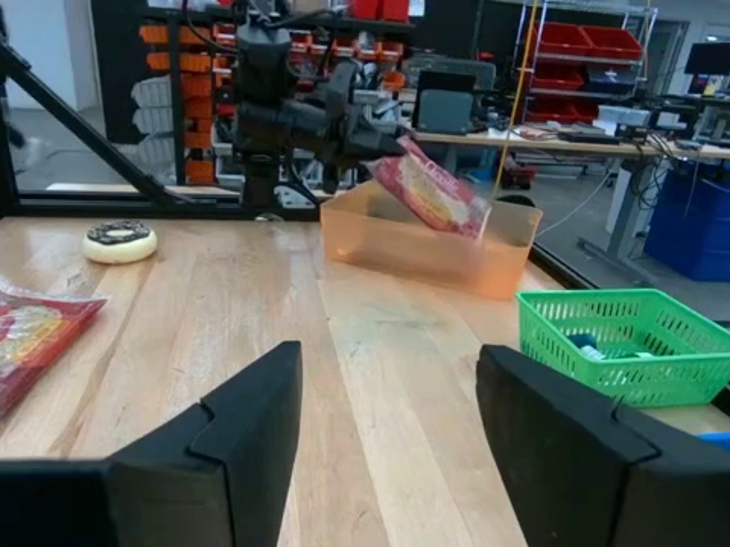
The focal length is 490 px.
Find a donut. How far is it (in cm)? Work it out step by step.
Location: (119, 240)
Endpoints: (84, 242), (155, 242)
Size in pixels = 155 − 84 = 71 px
Actual size ≈ 8.0 cm
Depth = focal length × actual size / size in pixels = 490 × 8.0 / 71 = 55.2 cm
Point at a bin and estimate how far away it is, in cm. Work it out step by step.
Location: (379, 237)
Endpoints: (323, 208), (527, 256)
Size in pixels = √((527 − 323)² + (256 − 208)²) = 210 px
Actual size ≈ 24.1 cm
Depth = focal length × actual size / size in pixels = 490 × 24.1 / 210 = 56.2 cm
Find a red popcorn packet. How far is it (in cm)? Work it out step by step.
Location: (440, 198)
Endpoints: (416, 211), (448, 173)
Size in pixels = √((448 − 416)² + (211 − 173)²) = 50 px
Actual size ≈ 6.1 cm
Depth = focal length × actual size / size in pixels = 490 × 6.1 / 50 = 59.8 cm
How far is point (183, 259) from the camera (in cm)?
61.2
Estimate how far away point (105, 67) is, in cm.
339.0
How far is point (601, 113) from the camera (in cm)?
269.3
